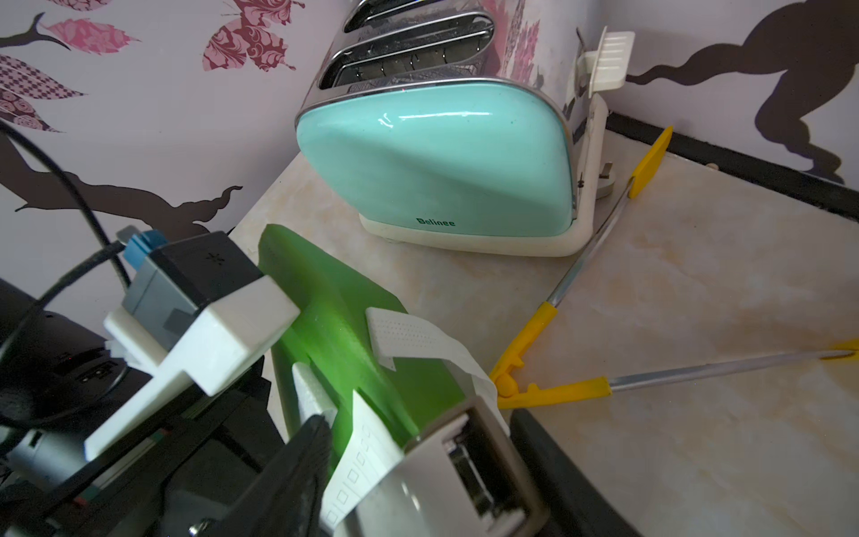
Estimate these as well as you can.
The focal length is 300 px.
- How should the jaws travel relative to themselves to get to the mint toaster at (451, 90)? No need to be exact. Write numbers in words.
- Right two centimetres / up nine centimetres / forward fifteen centimetres.
